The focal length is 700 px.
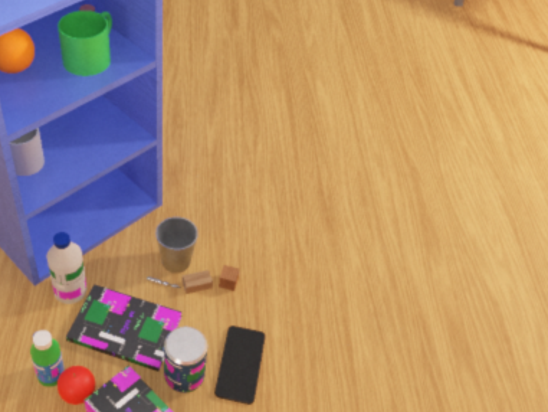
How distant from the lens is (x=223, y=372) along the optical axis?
126.7 cm

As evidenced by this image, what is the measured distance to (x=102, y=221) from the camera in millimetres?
1457

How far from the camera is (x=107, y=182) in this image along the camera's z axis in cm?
153.2

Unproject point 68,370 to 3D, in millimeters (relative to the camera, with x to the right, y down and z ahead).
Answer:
(-355, 286, 1174)

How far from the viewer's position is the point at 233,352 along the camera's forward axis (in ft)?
4.257

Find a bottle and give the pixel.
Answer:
(46,359)

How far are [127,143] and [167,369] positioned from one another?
0.446 m

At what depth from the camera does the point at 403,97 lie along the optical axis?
1.870 meters

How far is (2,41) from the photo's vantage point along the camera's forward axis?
1.103 meters

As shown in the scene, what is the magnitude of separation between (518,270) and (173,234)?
722mm

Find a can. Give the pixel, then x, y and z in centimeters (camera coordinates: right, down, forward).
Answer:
(184, 359), at (-15.0, 25.7, 116.1)

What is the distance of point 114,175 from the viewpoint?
1549 mm

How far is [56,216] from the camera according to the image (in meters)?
1.449

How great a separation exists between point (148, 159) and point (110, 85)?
0.284 metres

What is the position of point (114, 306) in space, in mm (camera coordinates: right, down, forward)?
(-308, 194, 1320)
